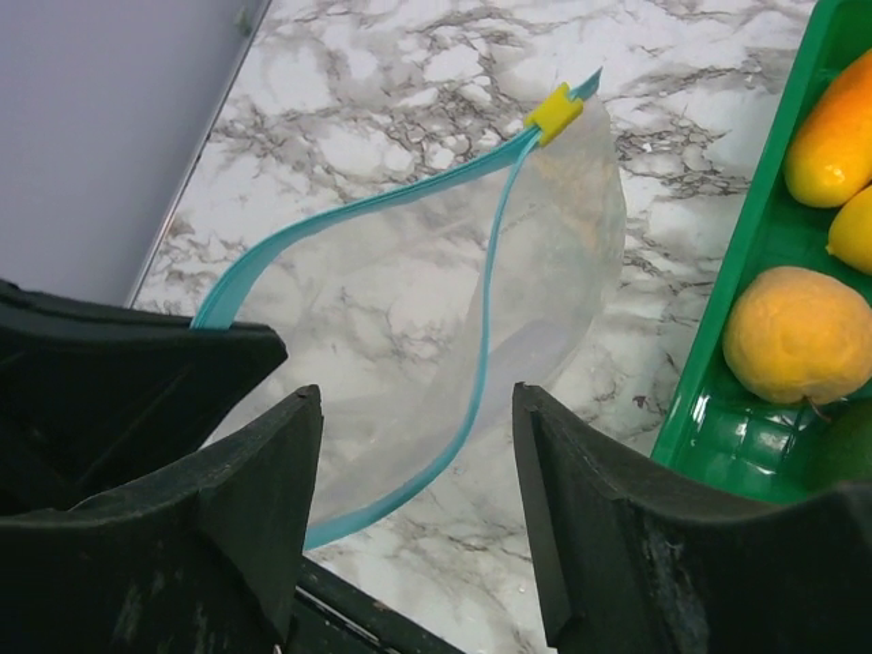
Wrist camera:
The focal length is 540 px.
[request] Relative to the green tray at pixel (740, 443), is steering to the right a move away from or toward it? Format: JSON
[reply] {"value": "toward"}
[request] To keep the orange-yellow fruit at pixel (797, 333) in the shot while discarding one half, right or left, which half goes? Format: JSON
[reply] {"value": "left"}
